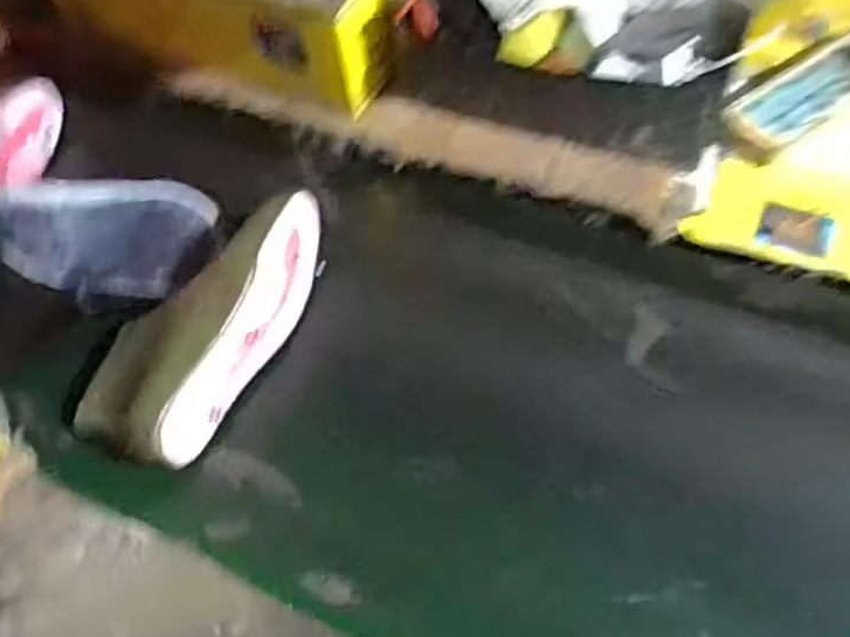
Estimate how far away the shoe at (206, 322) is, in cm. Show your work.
Edges: (312, 193), (116, 451)
Real size parallel to the image plane ~ 28.5 cm
Apparent size = sqrt((312 - 116)**2 + (451 - 193)**2) = 324 px
Focal length ~ 830 px
Distance from the camera = focal length * real size / apparent size = 830 * 28.5 / 324 = 73.0 cm
